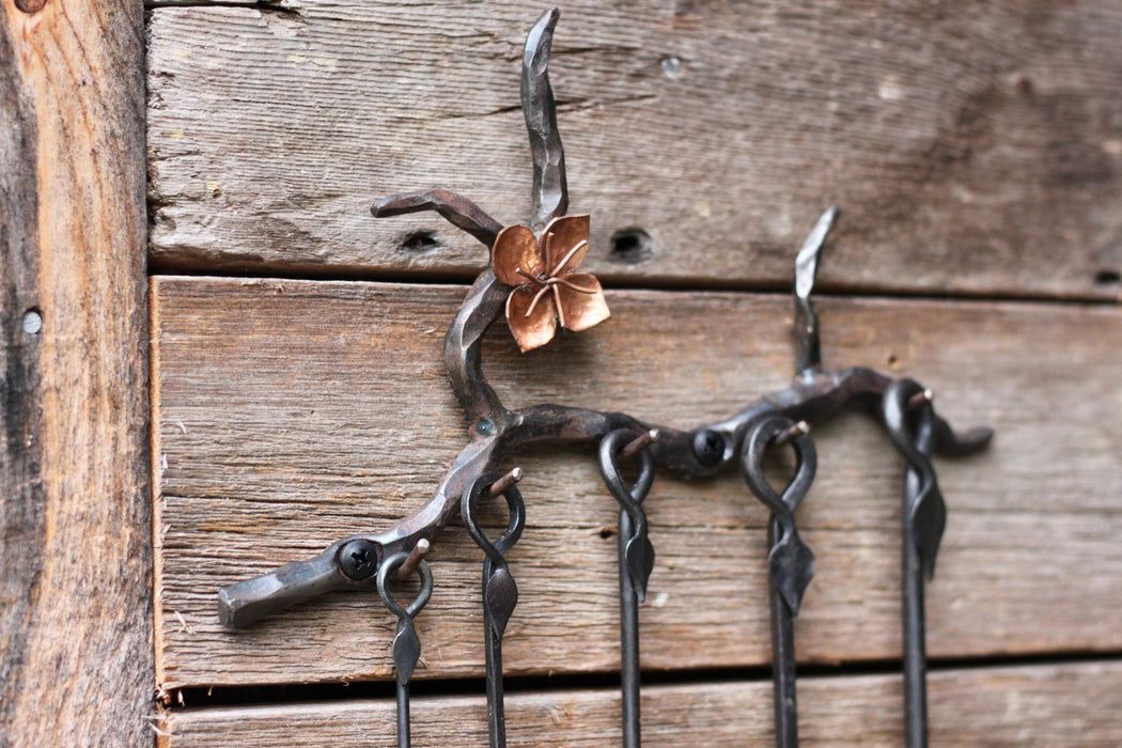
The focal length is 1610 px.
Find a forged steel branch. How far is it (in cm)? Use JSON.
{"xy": [556, 418], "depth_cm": 48.3}
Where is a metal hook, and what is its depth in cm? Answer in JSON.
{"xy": [783, 505], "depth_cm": 49.9}
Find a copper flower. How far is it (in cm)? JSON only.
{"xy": [547, 280], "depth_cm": 47.2}
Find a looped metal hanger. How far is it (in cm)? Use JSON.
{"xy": [903, 437], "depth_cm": 51.5}
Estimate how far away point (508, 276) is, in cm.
46.7
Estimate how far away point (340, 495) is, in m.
0.47
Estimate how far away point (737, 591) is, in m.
0.51
